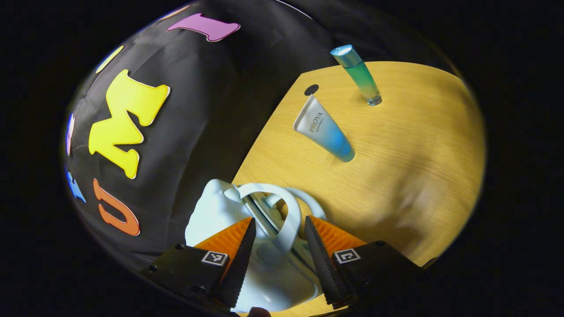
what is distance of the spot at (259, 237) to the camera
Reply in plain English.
The range from the camera to the spot at (259, 237) is 12.2 centimetres.
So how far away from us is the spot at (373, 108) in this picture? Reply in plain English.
From the viewpoint of this photo, the spot at (373, 108) is 18.8 centimetres away.
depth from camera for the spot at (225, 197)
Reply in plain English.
The z-distance from the camera to the spot at (225, 197) is 16.7 centimetres.
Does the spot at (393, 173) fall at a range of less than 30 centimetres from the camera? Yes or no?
yes
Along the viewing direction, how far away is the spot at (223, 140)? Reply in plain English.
The range from the camera to the spot at (223, 140) is 40.3 centimetres.
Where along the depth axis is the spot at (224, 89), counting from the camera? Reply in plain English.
The spot at (224, 89) sits 34.2 centimetres from the camera.
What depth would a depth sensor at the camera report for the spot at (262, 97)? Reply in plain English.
Seen from the camera, the spot at (262, 97) lies at a depth of 41.7 centimetres.
